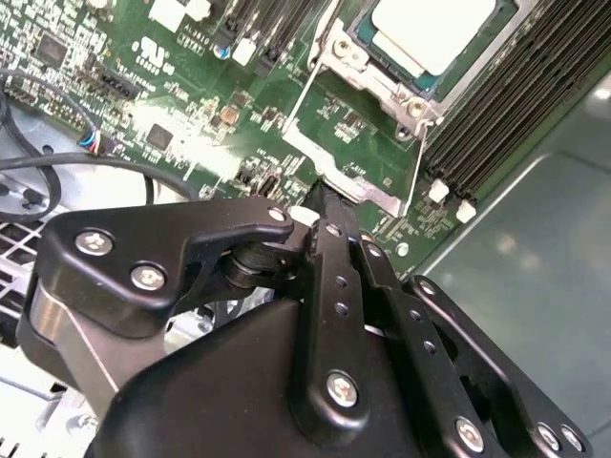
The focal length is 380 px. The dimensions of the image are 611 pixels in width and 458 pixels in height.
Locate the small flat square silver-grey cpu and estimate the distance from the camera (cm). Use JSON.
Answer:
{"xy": [434, 33], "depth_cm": 16.6}

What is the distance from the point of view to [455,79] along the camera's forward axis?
18.1cm

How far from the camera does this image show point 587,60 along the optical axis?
0.590 feet

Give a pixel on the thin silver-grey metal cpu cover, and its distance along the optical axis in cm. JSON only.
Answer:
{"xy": [376, 81], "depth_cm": 17.8}

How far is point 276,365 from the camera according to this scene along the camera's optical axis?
0.225 feet

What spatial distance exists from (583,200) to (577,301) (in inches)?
1.87

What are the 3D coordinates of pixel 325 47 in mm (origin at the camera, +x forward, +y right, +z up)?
(170, 10, 81)

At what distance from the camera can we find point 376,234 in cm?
22.0

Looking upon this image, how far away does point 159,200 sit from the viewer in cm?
21.7

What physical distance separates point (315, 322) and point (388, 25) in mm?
144

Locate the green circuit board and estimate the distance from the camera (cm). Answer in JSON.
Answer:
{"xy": [191, 75], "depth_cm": 17.8}

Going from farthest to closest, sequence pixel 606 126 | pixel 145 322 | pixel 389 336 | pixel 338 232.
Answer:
1. pixel 606 126
2. pixel 338 232
3. pixel 389 336
4. pixel 145 322

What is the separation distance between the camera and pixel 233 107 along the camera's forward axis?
186mm

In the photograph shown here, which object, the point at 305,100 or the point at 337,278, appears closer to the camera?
the point at 337,278

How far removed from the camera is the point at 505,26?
172 millimetres

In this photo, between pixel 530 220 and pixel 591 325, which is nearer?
pixel 591 325

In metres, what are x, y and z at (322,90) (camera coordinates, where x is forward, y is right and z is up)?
(0.183, 0.009, 0.066)

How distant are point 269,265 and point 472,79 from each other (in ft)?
0.461

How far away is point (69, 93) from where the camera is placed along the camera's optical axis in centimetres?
18.1

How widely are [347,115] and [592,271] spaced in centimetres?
12.3
